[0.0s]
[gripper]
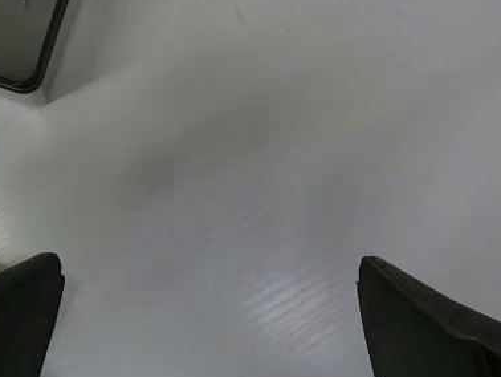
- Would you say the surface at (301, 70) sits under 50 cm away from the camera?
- yes
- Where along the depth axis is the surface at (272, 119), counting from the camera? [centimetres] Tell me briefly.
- That's 24.3 cm.
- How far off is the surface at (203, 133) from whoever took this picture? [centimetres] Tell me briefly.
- The depth is 23.4 cm.
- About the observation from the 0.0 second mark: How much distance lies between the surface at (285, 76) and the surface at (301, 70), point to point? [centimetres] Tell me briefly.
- roughly 0.8 cm
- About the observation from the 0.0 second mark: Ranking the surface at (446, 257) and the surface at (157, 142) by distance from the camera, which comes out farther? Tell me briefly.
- The surface at (446, 257) lies farther out.
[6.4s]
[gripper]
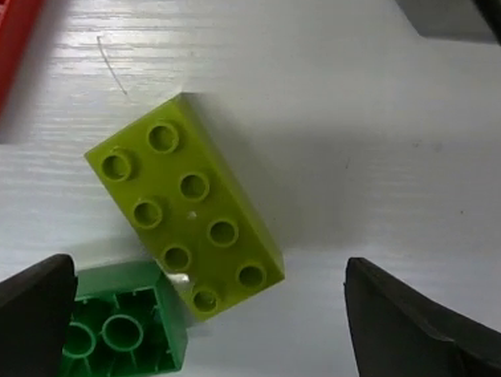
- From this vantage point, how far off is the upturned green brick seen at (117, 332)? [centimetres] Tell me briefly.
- I'd estimate 16.3 cm.
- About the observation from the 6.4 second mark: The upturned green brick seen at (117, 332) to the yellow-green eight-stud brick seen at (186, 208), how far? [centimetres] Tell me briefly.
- I'd say 4.8 cm.
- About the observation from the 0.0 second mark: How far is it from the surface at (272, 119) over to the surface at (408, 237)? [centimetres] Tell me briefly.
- About 9.3 cm, straight-line.
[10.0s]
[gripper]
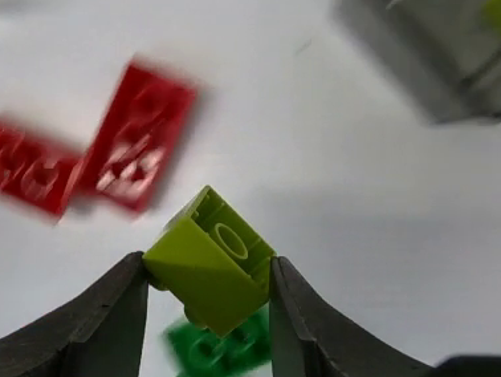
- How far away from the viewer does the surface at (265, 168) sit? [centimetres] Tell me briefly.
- Depth: 24.2 cm.
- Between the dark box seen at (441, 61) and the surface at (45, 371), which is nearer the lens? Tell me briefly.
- I'd say the surface at (45, 371).
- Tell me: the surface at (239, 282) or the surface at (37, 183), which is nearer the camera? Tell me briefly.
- Going with the surface at (239, 282).
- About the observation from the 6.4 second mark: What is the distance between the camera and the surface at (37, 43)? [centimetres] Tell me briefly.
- I'd say 15.7 cm.
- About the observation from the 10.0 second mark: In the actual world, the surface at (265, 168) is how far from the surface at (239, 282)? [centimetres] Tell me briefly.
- I'd say 10.6 cm.
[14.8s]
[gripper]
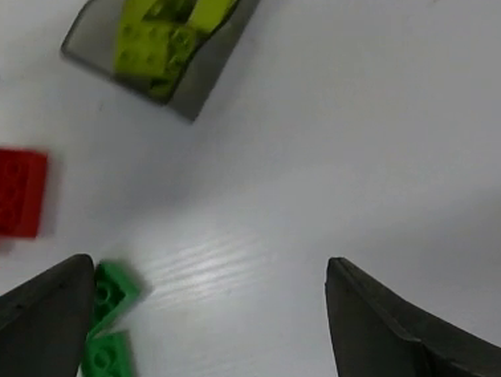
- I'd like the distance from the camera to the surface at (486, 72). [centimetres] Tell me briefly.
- Maybe 33.3 cm.
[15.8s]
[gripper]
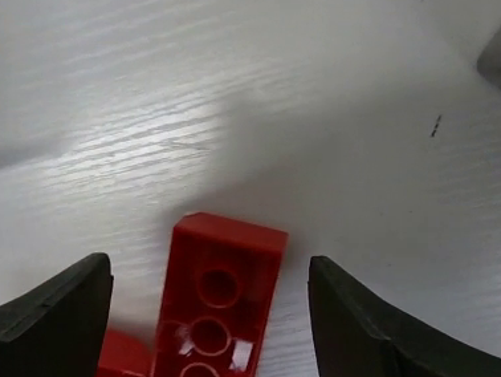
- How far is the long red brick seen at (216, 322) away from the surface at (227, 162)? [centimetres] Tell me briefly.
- Roughly 4.8 cm in a straight line.
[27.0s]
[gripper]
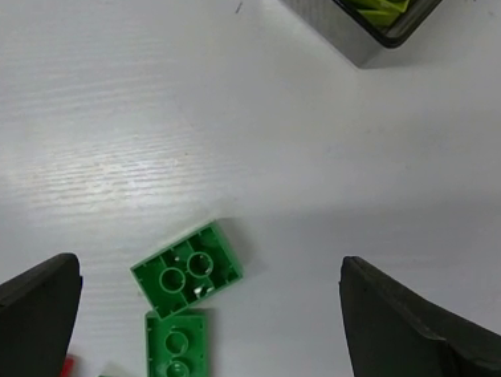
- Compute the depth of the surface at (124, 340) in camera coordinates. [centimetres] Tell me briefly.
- Somewhere near 28.0 cm.
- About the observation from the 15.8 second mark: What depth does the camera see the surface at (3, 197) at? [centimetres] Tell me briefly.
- 17.6 cm, roughly.
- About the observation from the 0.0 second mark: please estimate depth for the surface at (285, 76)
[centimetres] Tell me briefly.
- Close to 24.5 cm.
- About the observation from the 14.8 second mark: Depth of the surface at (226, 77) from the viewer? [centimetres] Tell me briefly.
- That's 36.1 cm.
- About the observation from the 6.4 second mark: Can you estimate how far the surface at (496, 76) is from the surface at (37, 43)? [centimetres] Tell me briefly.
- Close to 13.9 cm.
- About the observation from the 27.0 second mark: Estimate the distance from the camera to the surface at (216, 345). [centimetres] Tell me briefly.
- Around 27.9 cm.
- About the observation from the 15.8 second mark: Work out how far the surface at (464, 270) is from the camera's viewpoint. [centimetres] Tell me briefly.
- Its depth is about 15.6 cm.
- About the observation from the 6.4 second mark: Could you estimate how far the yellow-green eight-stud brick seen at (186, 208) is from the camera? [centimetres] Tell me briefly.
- I'd say 15.2 cm.
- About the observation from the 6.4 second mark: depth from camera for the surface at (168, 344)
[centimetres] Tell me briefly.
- Roughly 16.0 cm from the viewpoint.
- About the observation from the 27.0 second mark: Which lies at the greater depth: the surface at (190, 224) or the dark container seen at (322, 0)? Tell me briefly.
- It would be the surface at (190, 224).
